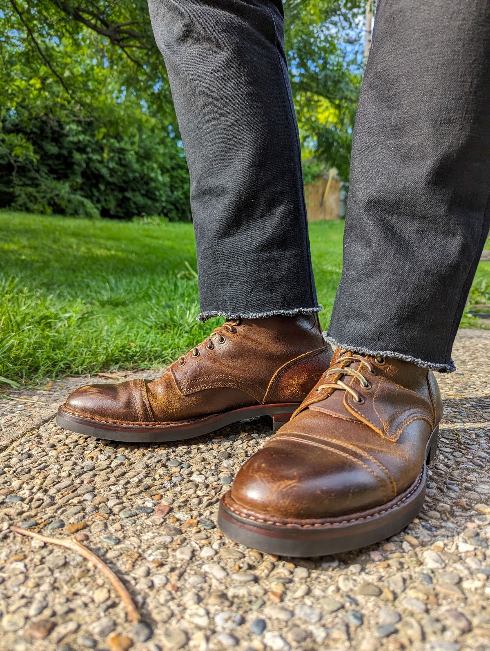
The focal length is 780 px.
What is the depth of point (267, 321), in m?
0.64
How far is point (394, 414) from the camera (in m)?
0.53
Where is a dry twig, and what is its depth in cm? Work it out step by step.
Position in the image: (94, 560)
Endpoints: (14, 525), (138, 614)
Span in pixels = sqrt((138 - 14)**2 + (614 - 525)**2) = 153 px
Actual span ~ 9.2 cm
Distance = focal length * actual span / span in pixels = 780 * 9.2 / 153 = 46.9 cm
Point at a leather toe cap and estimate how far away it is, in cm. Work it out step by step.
Position in the image: (309, 480)
Endpoints: (235, 478), (392, 484)
Span in pixels = sqrt((392 - 235)**2 + (484 - 478)**2) = 157 px
Actual span ~ 9.8 cm
Distance = focal length * actual span / span in pixels = 780 * 9.8 / 157 = 48.7 cm
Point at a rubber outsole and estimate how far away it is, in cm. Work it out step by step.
Position in the image: (173, 428)
Endpoints: (60, 426), (290, 416)
Span in pixels = sqrt((290 - 60)**2 + (426 - 416)**2) = 230 px
Actual span ~ 18.9 cm
Distance = focal length * actual span / span in pixels = 780 * 18.9 / 230 = 64.1 cm
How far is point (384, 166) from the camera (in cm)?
53.0
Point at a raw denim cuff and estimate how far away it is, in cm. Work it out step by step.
Position in the image: (391, 354)
Endpoints: (325, 339), (455, 370)
Span in pixels = sqrt((455 - 325)**2 + (370 - 339)**2) = 134 px
Actual span ~ 9.5 cm
Distance = focal length * actual span / span in pixels = 780 * 9.5 / 134 = 55.3 cm
